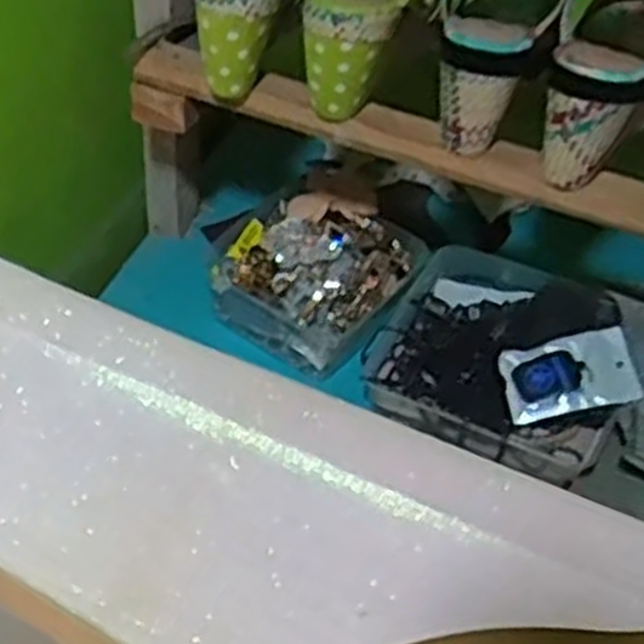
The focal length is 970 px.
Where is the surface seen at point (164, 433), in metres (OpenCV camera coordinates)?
(-0.111, 0.079, 0.674)

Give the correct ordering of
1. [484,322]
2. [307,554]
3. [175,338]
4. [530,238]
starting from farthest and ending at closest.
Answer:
1. [530,238]
2. [484,322]
3. [175,338]
4. [307,554]

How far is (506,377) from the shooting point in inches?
32.83

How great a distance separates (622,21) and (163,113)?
0.349 m

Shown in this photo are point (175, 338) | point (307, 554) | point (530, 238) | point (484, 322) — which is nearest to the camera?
point (307, 554)

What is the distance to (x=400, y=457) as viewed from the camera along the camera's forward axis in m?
0.680

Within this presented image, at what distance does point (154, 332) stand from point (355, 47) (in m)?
0.241

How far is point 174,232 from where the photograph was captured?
1.009 meters

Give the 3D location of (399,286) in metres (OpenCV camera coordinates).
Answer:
(0.066, -0.029, 0.899)

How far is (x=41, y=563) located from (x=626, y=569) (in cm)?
37.8

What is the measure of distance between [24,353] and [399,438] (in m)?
0.282

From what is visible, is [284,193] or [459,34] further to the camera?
[284,193]

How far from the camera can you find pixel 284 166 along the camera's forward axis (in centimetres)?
107.0

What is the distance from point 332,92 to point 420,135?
0.069 meters

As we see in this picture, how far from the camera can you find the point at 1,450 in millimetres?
660

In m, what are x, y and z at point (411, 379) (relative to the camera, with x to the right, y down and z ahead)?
(0.072, 0.049, 0.827)

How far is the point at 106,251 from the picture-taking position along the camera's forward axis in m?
1.006

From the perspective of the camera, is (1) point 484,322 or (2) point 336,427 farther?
(1) point 484,322

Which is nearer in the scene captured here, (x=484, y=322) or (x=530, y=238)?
(x=484, y=322)

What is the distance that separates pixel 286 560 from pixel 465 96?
12.95 inches

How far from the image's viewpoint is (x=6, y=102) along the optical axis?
2.776ft

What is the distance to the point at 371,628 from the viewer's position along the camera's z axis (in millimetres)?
611

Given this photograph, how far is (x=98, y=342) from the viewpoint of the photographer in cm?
71.9
